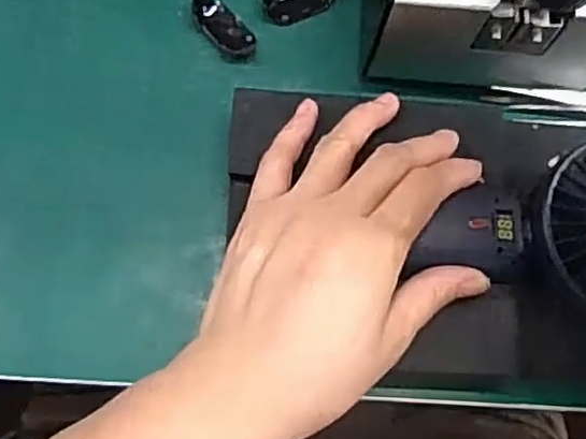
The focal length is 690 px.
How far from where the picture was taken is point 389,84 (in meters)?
0.388

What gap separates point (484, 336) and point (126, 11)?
0.872 feet

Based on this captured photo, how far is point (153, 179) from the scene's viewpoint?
374 mm

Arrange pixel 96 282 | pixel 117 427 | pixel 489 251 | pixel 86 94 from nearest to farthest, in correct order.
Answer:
pixel 117 427 → pixel 489 251 → pixel 96 282 → pixel 86 94

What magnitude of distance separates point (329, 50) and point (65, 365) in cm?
22.1

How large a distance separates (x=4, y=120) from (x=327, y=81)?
0.594 feet

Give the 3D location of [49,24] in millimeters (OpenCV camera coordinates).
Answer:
(-142, -114, 398)

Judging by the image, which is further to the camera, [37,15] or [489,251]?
[37,15]

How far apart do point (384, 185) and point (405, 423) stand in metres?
0.418

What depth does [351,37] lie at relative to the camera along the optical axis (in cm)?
39.2

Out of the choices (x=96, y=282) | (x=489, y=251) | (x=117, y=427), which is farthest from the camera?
(x=96, y=282)

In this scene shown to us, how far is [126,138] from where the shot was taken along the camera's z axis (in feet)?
1.253

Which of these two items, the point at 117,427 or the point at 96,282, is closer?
the point at 117,427

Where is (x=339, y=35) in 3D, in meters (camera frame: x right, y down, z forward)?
(0.027, -0.105, 0.392)

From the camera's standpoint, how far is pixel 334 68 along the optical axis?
1.280 feet

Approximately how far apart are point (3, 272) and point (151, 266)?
7.4 cm

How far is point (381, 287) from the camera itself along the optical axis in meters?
0.275

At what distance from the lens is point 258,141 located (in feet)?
1.075

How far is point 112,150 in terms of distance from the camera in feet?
1.246

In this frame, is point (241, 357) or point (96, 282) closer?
point (241, 357)

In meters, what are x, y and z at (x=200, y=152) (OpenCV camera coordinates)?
(-0.051, -0.037, 0.377)

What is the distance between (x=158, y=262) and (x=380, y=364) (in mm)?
135

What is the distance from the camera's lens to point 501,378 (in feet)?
1.058
